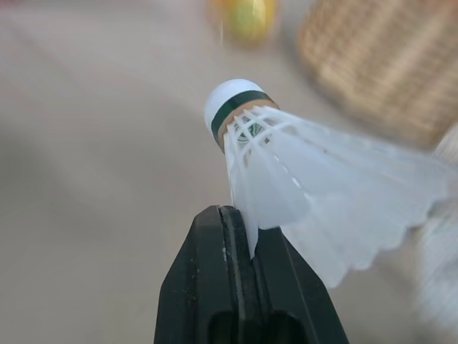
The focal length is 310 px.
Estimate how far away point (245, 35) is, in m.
0.335
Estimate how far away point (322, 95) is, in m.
0.304
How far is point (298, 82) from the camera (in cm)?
32.2
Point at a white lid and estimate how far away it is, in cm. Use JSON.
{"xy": [227, 90], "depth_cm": 11.8}
